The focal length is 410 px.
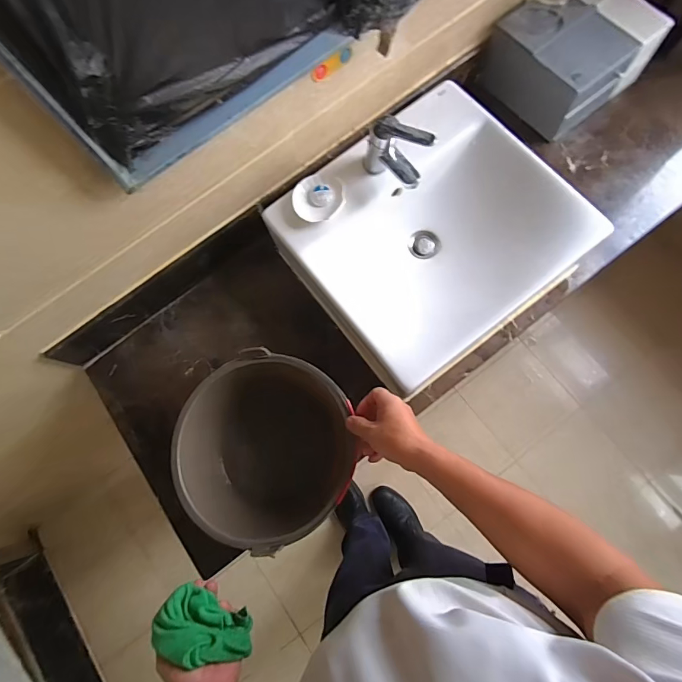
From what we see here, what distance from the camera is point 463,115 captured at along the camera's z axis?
777mm

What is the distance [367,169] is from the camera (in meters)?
0.760

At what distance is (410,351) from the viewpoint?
27.49 inches

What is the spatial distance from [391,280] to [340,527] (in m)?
0.902

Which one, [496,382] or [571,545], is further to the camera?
[496,382]

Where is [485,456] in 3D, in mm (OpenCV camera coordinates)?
(470, 376, 1329)

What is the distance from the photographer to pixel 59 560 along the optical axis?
144.8 cm

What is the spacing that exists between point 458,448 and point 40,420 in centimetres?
136.3

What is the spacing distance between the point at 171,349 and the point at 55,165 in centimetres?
41.1

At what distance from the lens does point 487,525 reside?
47.3 cm

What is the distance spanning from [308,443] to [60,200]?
0.520 meters

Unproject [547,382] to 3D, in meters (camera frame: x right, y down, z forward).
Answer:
(0.697, 0.139, 1.383)

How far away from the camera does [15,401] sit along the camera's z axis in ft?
4.136

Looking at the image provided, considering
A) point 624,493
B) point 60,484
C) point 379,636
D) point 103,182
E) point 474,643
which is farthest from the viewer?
point 60,484

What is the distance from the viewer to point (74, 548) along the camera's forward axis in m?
1.452

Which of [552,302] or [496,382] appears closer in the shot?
[552,302]

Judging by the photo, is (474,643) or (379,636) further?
(379,636)

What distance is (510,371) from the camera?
138.0 centimetres

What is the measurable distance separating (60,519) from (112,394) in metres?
0.969

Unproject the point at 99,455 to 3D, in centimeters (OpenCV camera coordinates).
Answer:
(-87.1, 41.1, 147.7)

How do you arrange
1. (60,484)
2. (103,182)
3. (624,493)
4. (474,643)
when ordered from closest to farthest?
(474,643) < (103,182) < (624,493) < (60,484)

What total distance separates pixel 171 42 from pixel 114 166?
0.553 feet

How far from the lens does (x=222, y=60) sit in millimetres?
530
